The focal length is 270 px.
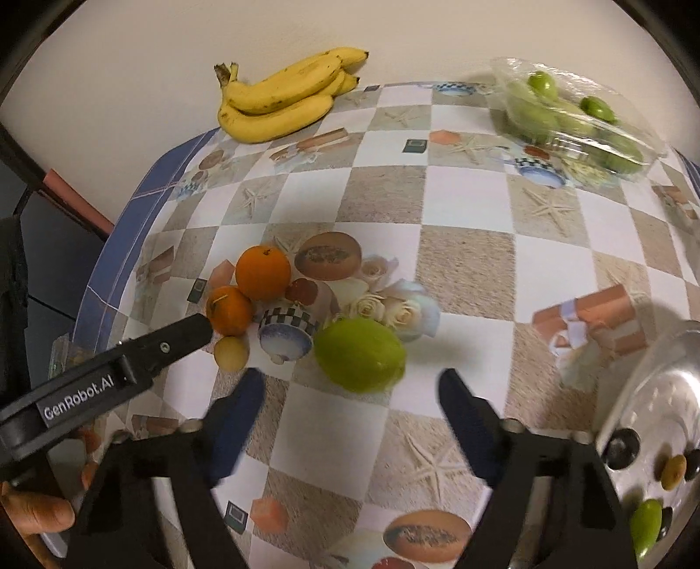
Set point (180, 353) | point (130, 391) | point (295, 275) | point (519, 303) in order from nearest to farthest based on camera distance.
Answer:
point (130, 391), point (180, 353), point (519, 303), point (295, 275)

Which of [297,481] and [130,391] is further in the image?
[297,481]

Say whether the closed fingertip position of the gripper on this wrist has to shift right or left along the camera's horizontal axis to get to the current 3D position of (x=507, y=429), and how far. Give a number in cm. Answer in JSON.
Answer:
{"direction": "right", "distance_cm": 4.8}

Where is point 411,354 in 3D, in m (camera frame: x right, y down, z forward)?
(0.037, 0.031, 0.152)

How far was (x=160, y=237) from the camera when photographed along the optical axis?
0.296 meters

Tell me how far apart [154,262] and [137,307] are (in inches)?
2.43

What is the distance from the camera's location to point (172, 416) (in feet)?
0.615

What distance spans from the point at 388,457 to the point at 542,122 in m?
0.286

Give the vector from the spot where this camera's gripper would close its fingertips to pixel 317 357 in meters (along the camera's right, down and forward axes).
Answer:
(-0.018, -0.005, 0.016)

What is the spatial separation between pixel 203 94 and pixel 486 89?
46.5cm

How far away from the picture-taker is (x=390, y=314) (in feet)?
0.541

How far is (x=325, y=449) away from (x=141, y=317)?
0.870ft

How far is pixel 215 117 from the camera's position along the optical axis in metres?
0.378

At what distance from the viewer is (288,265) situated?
184 millimetres

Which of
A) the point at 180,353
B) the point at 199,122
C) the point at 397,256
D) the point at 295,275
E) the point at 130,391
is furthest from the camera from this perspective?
the point at 199,122

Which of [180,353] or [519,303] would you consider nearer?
[180,353]

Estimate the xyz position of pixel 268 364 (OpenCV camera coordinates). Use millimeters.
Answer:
(-56, 44, 178)

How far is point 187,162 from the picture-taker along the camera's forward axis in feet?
1.221

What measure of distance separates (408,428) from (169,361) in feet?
0.435

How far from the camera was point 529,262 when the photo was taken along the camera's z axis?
14.6 centimetres

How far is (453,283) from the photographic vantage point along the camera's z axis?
0.159 metres

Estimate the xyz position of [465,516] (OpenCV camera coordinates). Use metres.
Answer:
(0.067, 0.123, 0.105)

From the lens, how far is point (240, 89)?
0.823 ft

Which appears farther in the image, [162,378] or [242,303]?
[162,378]

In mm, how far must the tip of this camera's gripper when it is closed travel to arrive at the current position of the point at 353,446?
51

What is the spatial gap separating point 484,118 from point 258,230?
0.846 feet

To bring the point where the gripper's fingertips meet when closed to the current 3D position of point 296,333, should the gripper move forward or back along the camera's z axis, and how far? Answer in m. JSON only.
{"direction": "forward", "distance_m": 0.051}
